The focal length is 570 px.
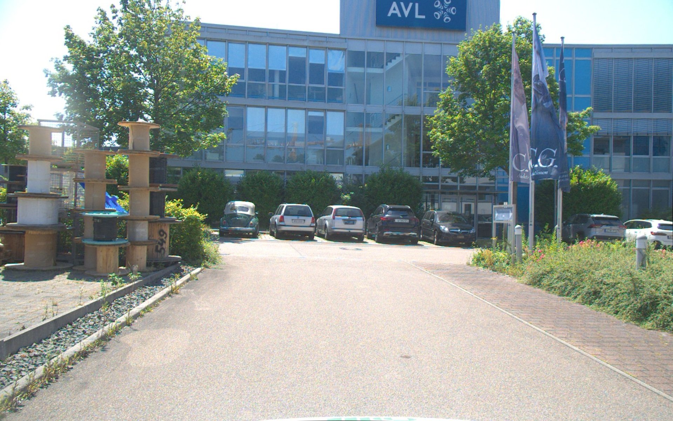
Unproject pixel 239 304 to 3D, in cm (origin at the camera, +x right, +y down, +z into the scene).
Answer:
(-160, 144, 881)

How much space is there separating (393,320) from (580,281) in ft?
14.7

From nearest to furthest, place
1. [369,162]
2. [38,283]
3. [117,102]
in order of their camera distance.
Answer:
1. [38,283]
2. [117,102]
3. [369,162]

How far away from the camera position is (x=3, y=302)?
7583mm

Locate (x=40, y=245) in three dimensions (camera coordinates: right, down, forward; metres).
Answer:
(-5.78, 0.70, 10.86)

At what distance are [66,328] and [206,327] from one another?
1581mm

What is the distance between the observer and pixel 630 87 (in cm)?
3549

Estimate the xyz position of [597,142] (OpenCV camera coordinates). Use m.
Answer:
(18.51, -4.43, 41.10)

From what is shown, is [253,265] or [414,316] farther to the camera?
[253,265]

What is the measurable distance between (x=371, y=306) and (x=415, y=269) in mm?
5757

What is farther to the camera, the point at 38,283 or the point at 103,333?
the point at 38,283

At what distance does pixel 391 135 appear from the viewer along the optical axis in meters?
36.8

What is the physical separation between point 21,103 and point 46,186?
846 inches

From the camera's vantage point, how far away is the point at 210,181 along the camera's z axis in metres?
29.3

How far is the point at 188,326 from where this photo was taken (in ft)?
23.4

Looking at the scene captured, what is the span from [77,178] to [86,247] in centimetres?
149

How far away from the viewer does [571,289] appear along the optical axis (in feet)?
34.3

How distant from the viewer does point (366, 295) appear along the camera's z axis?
9.88 meters

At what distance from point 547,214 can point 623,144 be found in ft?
43.3

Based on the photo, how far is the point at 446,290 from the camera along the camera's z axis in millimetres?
10590

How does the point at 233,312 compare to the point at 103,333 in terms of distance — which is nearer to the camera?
the point at 103,333

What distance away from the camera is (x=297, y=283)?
11.0m

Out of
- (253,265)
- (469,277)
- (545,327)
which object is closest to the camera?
(545,327)
